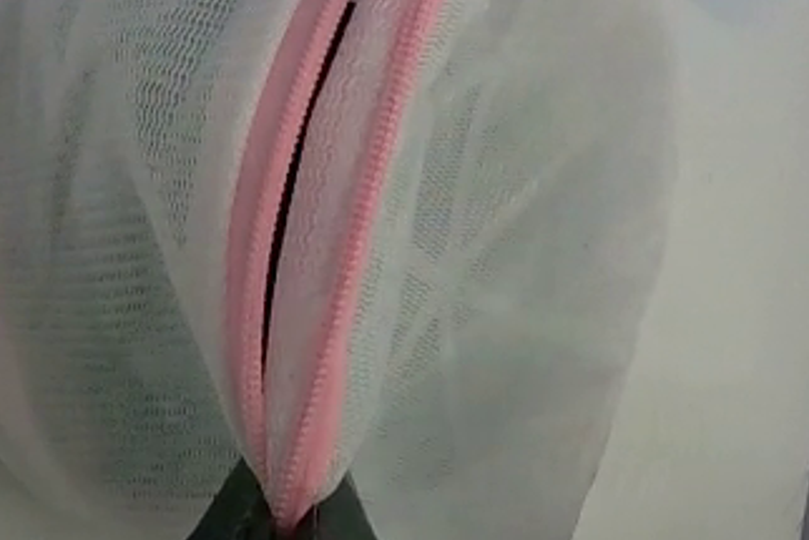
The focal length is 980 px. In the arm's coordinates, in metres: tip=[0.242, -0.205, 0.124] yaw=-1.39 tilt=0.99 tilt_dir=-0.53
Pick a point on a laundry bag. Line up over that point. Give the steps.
Laundry bag: pixel (96, 204)
Where the gripper would land: (215, 442)
Error right in the image ~ -0.013 m
Error up in the image ~ 0.039 m
Image right, in the arm's axes = (cos(yaw), sin(yaw)) = (cos(-1.39), sin(-1.39)) = (0.180, -0.984)
Image up, in the arm's axes = (-sin(yaw), cos(yaw)) = (0.984, 0.180)
Move = error right * image right + error up * image up = -0.013 * (0.180, -0.984) + 0.039 * (0.984, 0.180) = (0.036, 0.020) m
Goal = tip + move = (0.242, -0.205) + (0.036, 0.020) = (0.278, -0.185) m
Length of the move = sqrt(0.036**2 + 0.020**2) = 0.041 m
Lined up before the move (within 0.02 m)? 0.041 >= 0.02, so no
